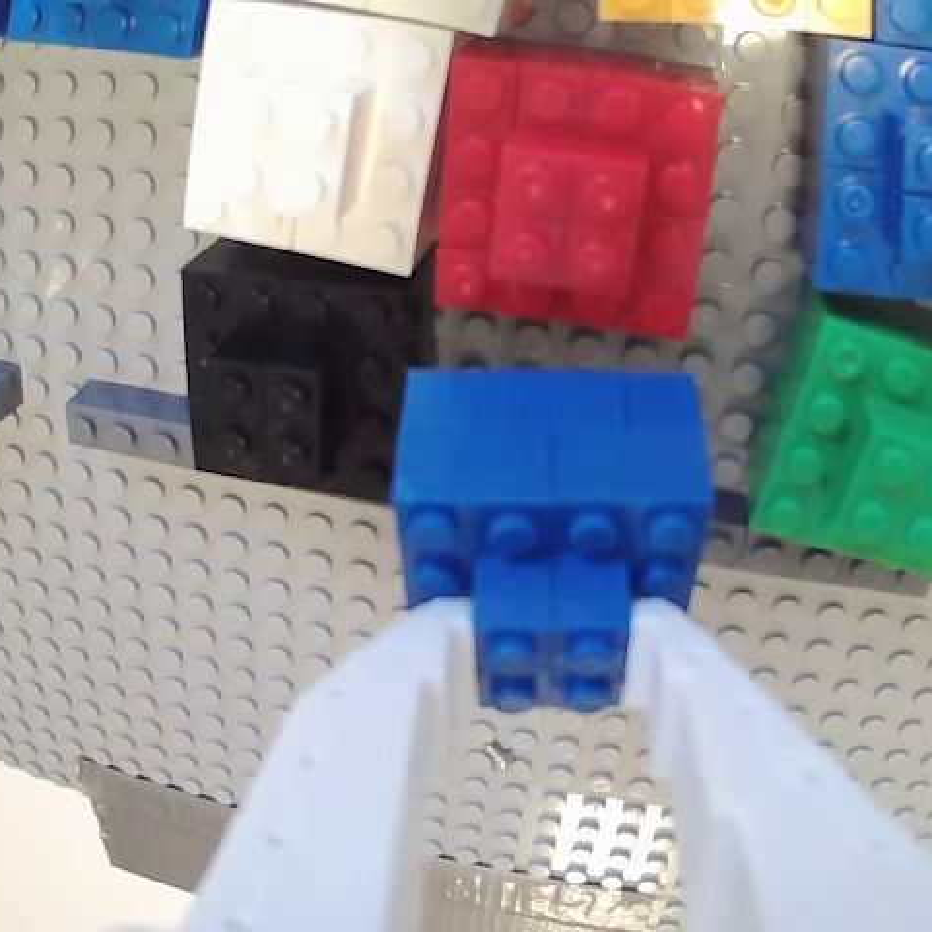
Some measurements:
A person stands in front of the camera, facing it. Which of their hands, right or left, is farther from the baseplate?

Left

Would a gripper starting at the right edge of the image have less or more risk of hitting the baseplate than one at the left edge?

Less

For a time-of-flight sensor at the lens, would the black brick at pixel 286,371 or the baseplate return its echo later? Answer the black brick at pixel 286,371 or the baseplate.

The baseplate

Suppose someone insists the black brick at pixel 286,371 is not farther from the camera than the baseplate. Are they wrong or right?

Right

Is the black brick at pixel 286,371 most distant from the right or left edge of the photo?

Right

Poking the blue Lego brick at pixel 552,488 so it drifts toward the black brick at pixel 286,371: left or right side, as the camera sees it?

Right

